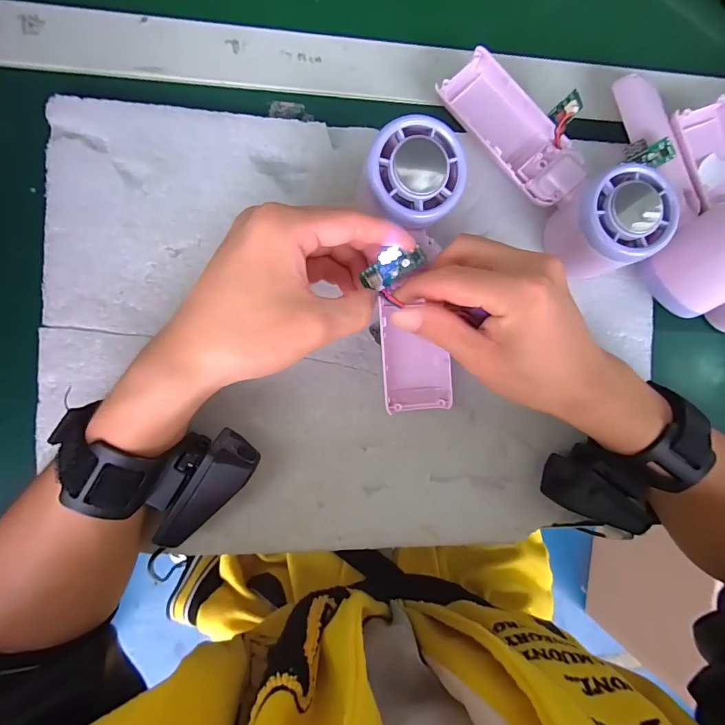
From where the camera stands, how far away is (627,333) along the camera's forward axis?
0.290m

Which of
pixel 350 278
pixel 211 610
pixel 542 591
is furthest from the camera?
pixel 542 591

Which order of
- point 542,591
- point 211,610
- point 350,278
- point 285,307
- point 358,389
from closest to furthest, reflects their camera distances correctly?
point 285,307
point 350,278
point 358,389
point 211,610
point 542,591

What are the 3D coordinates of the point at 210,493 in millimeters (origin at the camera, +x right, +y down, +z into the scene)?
(-85, 73, 225)

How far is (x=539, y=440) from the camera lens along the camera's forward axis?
0.287 meters

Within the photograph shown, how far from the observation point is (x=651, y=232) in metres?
0.233

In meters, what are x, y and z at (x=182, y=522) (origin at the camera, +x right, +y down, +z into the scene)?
(-0.101, 0.090, 0.228)

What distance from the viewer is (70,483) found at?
0.185m

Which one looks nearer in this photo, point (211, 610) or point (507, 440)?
point (507, 440)

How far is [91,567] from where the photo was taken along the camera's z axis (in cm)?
21.3

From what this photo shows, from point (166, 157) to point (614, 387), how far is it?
30.1 cm

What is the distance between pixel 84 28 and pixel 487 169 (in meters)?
0.277

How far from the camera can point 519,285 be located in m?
0.193

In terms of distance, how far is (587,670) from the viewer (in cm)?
23.6

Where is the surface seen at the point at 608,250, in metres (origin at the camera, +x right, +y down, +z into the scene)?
(0.143, -0.066, 0.237)

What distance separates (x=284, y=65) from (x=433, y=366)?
8.93 inches

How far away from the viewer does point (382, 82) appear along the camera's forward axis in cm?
28.1

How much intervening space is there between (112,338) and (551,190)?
0.950ft

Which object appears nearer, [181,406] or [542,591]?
[181,406]

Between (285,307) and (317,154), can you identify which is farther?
(317,154)

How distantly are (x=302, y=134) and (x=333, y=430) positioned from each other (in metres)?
0.197

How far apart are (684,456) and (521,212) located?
180 millimetres

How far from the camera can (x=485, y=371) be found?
8.64 inches
